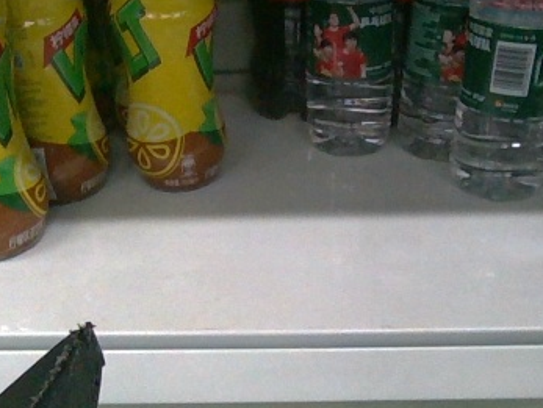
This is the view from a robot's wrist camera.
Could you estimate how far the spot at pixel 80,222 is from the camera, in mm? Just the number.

399

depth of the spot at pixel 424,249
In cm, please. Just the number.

36.6

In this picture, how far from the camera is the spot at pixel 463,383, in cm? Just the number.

30.5

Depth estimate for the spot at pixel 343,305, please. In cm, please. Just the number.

32.5

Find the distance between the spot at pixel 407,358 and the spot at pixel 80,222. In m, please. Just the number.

0.218

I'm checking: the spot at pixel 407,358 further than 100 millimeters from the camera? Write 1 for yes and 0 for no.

1

